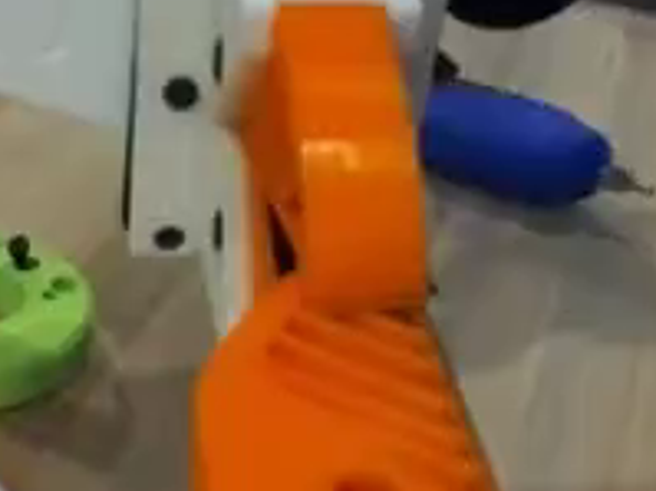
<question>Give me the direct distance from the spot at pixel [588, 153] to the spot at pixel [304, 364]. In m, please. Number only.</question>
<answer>0.405</answer>
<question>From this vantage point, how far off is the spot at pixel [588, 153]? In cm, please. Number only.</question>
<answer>56.0</answer>
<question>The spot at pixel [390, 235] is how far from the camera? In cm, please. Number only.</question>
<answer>18.5</answer>
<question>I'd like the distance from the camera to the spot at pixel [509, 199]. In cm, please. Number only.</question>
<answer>58.7</answer>
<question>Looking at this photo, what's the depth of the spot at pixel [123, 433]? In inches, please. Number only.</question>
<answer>16.0</answer>
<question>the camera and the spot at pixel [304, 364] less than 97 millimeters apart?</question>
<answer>no</answer>
